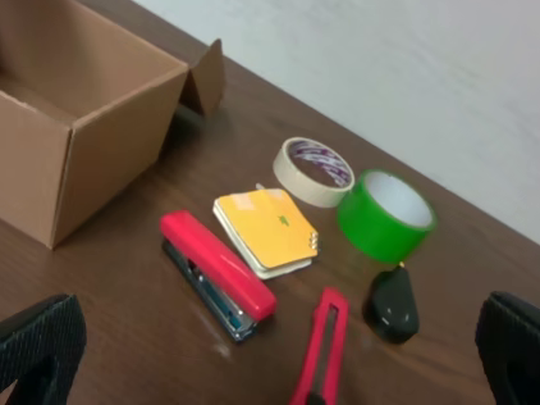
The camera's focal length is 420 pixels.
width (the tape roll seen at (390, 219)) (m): 0.080
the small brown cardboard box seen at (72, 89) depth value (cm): 37.0
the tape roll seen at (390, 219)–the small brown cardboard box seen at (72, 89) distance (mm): 311
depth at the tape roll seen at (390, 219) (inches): 15.0
